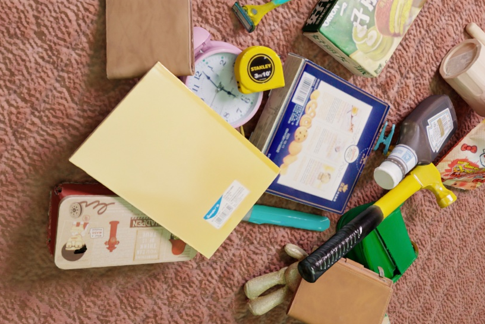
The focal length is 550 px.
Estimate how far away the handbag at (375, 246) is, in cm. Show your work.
Opposite edges: (361, 204), (395, 282)
True size: about 13.4 cm
Size in the image = sqrt((395 - 361)^2 + (282 - 204)^2) = 85 px
Depth = focal length * true size / size in the image = 550 * 13.4 / 85 = 86.7 cm
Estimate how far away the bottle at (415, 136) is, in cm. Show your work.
Opposite edges: (449, 97), (382, 188)
True size: about 16.9 cm
Size in the image = sqrt((449 - 382)^2 + (188 - 97)^2) = 113 px
Depth = focal length * true size / size in the image = 550 * 16.9 / 113 = 82.3 cm
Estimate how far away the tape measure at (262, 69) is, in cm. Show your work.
Opposite edges: (234, 69), (283, 69)
True size: about 6.0 cm
Size in the image = 283 - 234 = 49 px
Depth = focal length * true size / size in the image = 550 * 6.0 / 49 = 67.3 cm
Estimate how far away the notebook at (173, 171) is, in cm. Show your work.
Opposite edges: (110, 112), (242, 220)
True size: about 20.0 cm
Size in the image = sqrt((242 - 110)^2 + (220 - 112)^2) = 171 px
Depth = focal length * true size / size in the image = 550 * 20.0 / 171 = 64.3 cm
